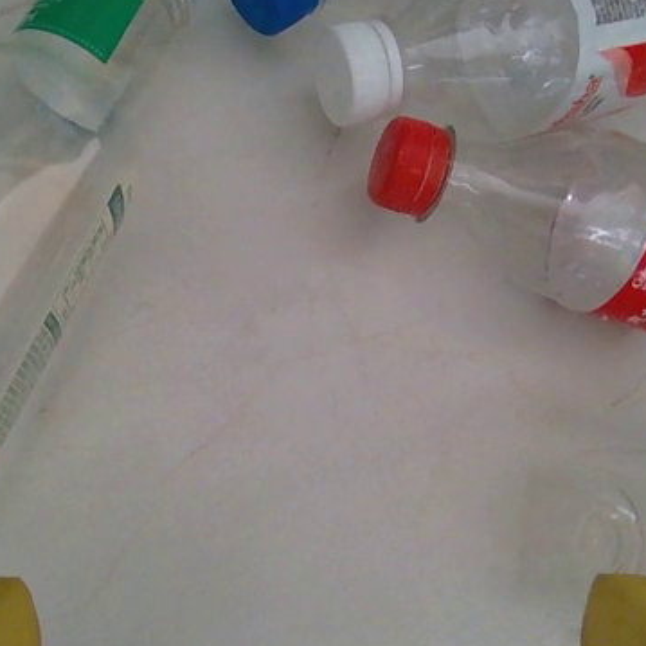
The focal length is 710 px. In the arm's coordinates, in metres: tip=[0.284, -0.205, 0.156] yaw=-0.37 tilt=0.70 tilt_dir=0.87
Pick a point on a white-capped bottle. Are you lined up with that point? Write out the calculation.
White-capped bottle: at (542, 31)
Where the gripper would land if lowered straight down: (192, 548)
Offset right in the image ≈ 0.099 m
Offset up in the image ≈ 0.159 m
Image right, in the arm's axes = (cos(yaw), sin(yaw)) = (cos(-0.37), sin(-0.37)) = (0.932, -0.362)
Image up, in the arm's axes = (-sin(yaw), cos(yaw)) = (0.362, 0.932)
Move = offset right × image right + offset up × image up = 0.099 × (0.932, -0.362) + 0.159 × (0.362, 0.932) = (0.150, 0.112) m
Goal = tip + move = (0.284, -0.205) + (0.150, 0.112) = (0.434, -0.093) m
Distance to move = √(0.150² + 0.112²) = 0.187 m
Lined up (within 0.02 m)? 0.187 ≥ 0.02, so no
